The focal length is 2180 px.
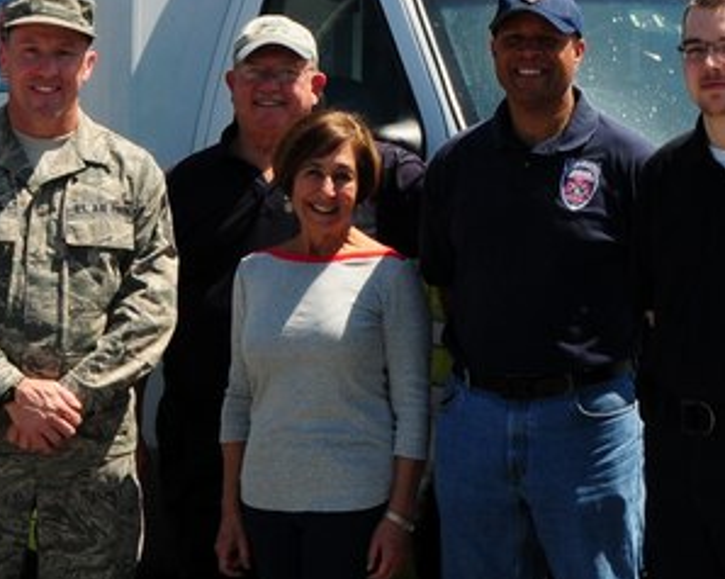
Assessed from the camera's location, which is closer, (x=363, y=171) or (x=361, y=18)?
(x=363, y=171)

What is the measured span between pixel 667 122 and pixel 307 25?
1.02 meters

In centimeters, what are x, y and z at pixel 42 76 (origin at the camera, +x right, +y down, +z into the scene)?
(-73, -49, 504)

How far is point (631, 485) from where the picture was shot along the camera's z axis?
4775mm

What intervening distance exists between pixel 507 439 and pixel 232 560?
0.78 meters

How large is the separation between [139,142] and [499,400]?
5.74ft

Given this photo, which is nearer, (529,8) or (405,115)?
(529,8)

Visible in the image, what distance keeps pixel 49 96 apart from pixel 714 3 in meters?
1.58

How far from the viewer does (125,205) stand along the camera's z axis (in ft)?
16.8

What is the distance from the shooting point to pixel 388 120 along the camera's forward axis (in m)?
5.69

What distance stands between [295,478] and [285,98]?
0.93 meters

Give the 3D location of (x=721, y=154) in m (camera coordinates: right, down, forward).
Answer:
(0.74, -0.28, 4.47)

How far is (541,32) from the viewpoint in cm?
471

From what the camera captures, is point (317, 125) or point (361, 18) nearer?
point (317, 125)

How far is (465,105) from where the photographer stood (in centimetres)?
556

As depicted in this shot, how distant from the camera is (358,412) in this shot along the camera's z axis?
4888mm

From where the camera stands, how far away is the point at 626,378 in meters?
4.79

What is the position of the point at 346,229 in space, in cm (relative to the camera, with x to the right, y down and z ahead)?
(-4, -13, 493)

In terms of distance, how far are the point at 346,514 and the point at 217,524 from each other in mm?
691

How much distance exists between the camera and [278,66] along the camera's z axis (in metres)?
5.18

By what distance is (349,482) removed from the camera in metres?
4.86
